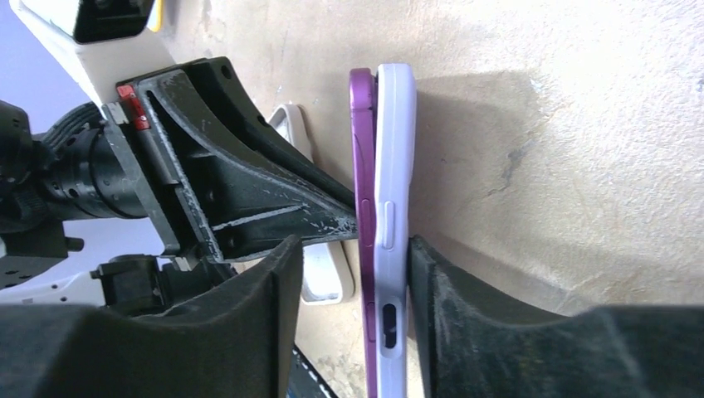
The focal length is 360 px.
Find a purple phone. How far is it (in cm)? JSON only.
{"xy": [363, 86], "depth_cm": 12.7}
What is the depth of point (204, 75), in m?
0.18
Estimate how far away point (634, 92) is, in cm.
10.9
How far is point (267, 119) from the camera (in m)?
0.31
